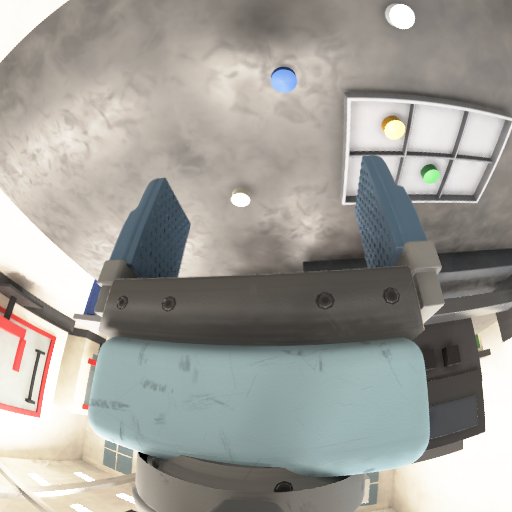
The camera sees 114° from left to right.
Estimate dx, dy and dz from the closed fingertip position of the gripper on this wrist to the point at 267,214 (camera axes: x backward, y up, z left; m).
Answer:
(-0.269, 0.032, -0.013)

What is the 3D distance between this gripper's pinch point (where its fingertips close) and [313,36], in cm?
18.8

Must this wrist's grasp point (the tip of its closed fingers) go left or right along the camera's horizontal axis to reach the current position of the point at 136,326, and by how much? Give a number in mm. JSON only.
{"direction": "left", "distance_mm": 39}

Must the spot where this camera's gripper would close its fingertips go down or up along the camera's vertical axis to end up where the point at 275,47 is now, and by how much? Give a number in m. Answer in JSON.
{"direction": "up", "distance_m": 0.168}

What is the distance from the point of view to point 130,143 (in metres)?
0.288

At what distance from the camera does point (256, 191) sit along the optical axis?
0.357 metres

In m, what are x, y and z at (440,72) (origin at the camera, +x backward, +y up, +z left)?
(-0.175, 0.198, -0.199)

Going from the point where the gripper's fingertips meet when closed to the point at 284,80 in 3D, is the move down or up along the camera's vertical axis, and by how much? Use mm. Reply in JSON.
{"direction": "up", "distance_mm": 137}

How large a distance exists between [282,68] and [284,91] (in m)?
0.025

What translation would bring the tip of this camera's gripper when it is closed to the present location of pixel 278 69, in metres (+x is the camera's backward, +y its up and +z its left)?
(-0.076, 0.148, -0.017)

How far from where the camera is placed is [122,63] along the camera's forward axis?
19.5 cm

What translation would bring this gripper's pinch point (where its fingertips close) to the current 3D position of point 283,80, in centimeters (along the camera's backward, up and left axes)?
(-8.1, 13.7, -2.2)

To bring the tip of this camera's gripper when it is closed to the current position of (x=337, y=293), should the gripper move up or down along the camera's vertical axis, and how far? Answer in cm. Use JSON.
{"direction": "down", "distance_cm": 4.2}

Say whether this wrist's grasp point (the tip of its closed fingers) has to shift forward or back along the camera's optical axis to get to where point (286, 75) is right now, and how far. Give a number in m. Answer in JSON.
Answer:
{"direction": "forward", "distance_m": 0.077}

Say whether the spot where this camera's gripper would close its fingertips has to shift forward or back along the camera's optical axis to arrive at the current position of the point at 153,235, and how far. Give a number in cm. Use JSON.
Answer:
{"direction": "back", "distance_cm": 2.0}

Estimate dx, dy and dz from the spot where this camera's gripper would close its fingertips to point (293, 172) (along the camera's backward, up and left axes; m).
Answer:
(-0.196, 0.077, -0.045)

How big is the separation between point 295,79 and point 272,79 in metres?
0.022

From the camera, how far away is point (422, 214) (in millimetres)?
363

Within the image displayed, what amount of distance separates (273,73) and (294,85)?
24 mm

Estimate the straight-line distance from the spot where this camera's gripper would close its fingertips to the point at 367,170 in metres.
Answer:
0.052
